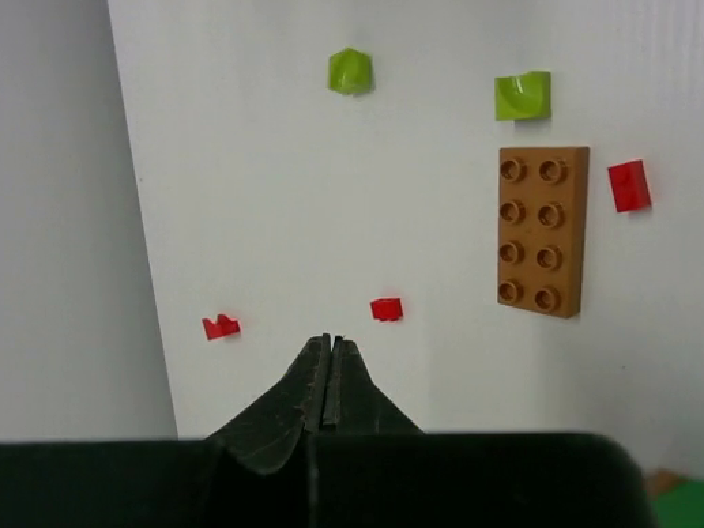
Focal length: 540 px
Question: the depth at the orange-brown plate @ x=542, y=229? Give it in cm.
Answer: Approx. 20 cm

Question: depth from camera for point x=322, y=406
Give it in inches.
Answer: Approx. 4 in

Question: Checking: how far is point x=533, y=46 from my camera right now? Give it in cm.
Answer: Approx. 20 cm

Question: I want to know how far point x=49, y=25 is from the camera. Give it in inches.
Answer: Approx. 20 in

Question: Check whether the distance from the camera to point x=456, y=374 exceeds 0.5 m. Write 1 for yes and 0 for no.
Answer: 0

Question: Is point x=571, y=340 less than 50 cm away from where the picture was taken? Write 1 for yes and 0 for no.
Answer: 1

